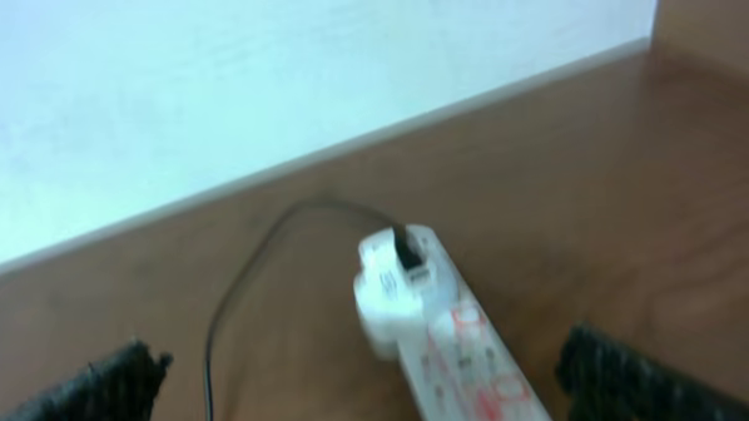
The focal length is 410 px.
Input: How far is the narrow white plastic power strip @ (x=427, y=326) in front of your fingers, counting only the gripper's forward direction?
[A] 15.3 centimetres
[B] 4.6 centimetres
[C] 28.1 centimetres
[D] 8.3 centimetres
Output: [A] 15.3 centimetres
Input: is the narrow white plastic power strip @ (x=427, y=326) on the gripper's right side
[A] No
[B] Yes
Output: [B] Yes
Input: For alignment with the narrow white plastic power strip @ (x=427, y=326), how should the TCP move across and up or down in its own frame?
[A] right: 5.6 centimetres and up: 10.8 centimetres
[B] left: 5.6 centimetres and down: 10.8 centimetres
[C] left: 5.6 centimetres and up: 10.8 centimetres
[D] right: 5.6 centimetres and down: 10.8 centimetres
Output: [D] right: 5.6 centimetres and down: 10.8 centimetres
